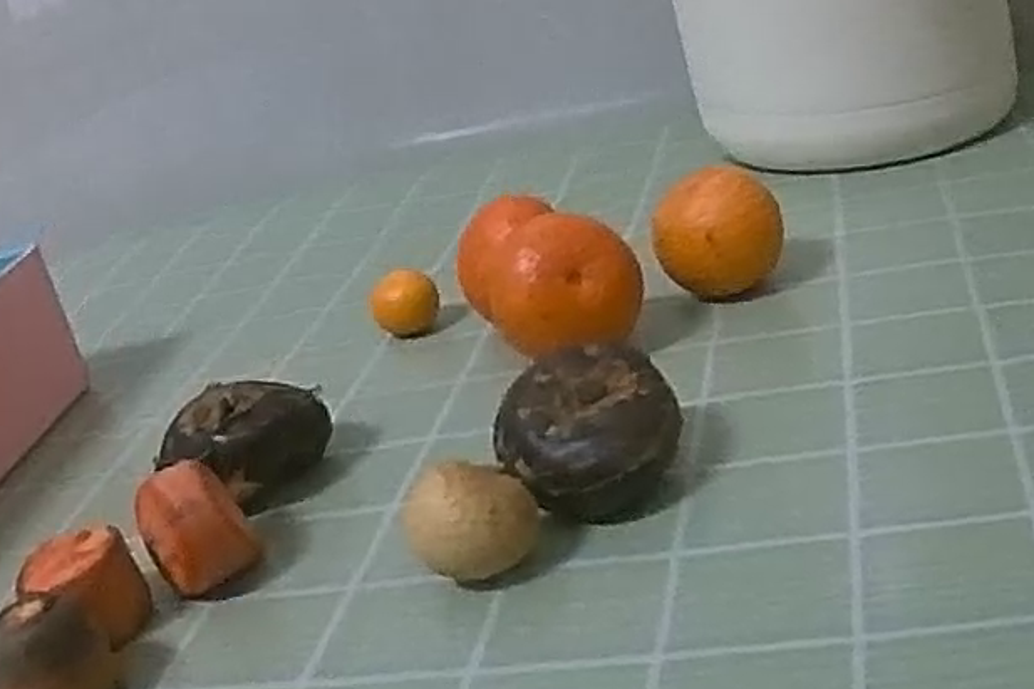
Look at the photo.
Q1. If the image were rotated by 180 degrees, would the pale round fruit seen at (473, 520) lie to the right or left of the brownish chunk?
A1. Left.

Q2. If this photo were flipped left-to-right, would the pale round fruit seen at (473, 520) be to the left or right of the brownish chunk?
A2. Left.

